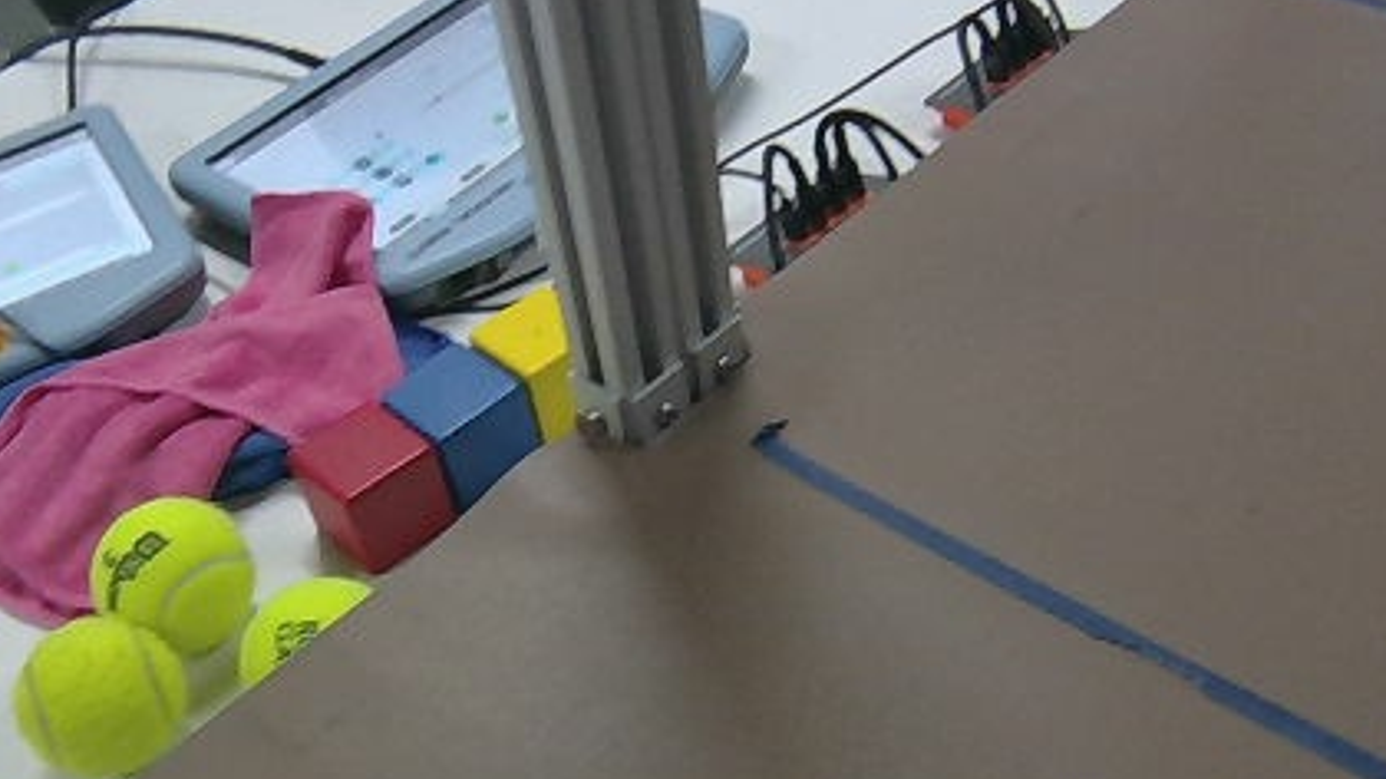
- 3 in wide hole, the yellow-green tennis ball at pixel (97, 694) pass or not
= Yes.
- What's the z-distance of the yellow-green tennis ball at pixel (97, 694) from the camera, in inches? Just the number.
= 23.2
